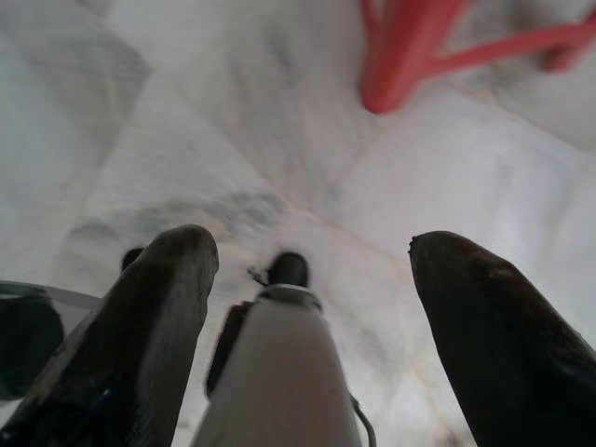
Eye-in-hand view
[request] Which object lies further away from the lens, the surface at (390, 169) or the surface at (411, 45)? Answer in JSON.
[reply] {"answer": "surface at (390, 169)"}
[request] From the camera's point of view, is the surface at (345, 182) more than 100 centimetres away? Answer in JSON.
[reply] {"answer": false}
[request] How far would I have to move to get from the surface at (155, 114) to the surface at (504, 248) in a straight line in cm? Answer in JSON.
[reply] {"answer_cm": 62.8}
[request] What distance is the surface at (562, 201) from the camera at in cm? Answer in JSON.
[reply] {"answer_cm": 60.2}
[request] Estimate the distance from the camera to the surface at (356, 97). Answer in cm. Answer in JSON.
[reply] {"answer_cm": 61.9}
